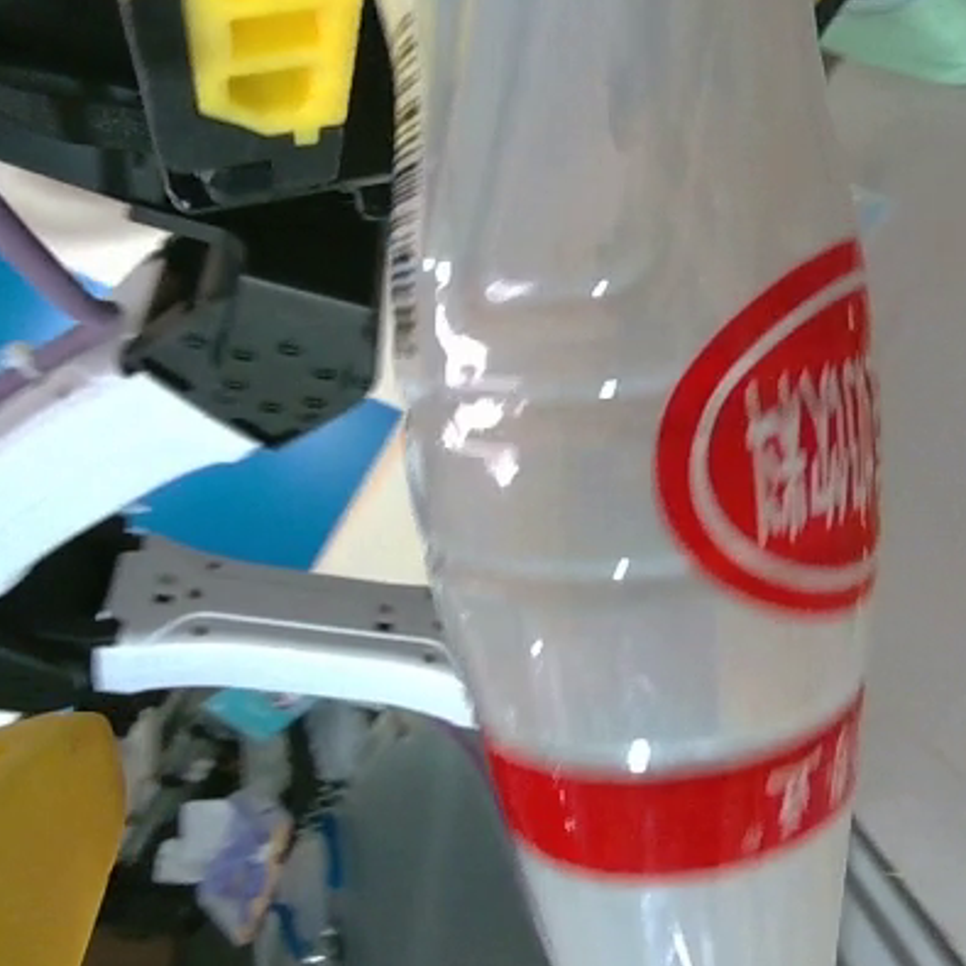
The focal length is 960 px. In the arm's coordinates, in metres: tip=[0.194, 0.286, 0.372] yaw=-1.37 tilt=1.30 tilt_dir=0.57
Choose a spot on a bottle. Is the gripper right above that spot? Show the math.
Bottle: pixel (617, 443)
Spot straight below the gripper: (552, 761)
Gap right in the image ≈ 0.024 m
Gap up in the image ≈ 0.020 m
Image right, in the arm's axes = (cos(yaw), sin(yaw)) = (cos(-1.37), sin(-1.37)) = (0.199, -0.980)
Image up, in the arm's axes = (-sin(yaw), cos(yaw)) = (0.980, 0.199)
Move = gap right × image right + gap up × image up = 0.024 × (0.199, -0.980) + 0.020 × (0.980, 0.199) = (0.024, -0.020) m
New position = tip + move = (0.194, 0.286) + (0.024, -0.020) = (0.218, 0.266) m
Length of the move = √(0.024² + (-0.020)²) = 0.031 m
Lined up (within 0.02 m)? 0.031 ≥ 0.02, so no
